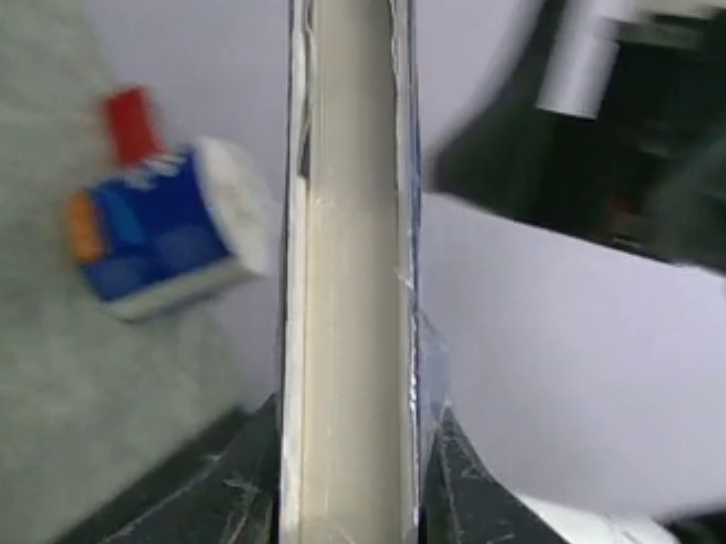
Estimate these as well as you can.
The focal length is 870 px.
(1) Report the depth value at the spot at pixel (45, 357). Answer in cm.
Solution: about 50.2 centimeters
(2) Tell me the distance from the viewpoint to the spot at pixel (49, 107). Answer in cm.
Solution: about 64.0 centimeters
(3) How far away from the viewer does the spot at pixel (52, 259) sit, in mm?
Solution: about 555 millimeters
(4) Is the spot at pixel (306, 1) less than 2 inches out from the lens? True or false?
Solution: false
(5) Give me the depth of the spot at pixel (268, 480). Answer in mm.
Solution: about 103 millimeters
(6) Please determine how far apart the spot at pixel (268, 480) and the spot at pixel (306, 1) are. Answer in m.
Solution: about 0.060 meters
